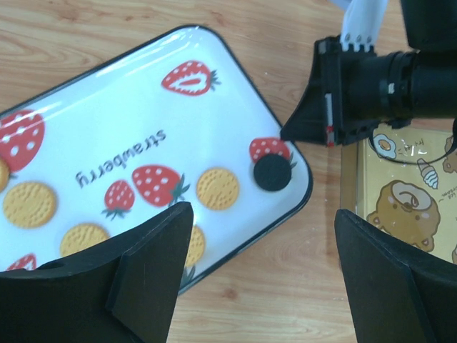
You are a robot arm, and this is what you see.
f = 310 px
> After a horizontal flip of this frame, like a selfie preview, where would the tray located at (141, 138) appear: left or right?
right
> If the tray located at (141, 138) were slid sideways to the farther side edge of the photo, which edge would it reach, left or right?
right
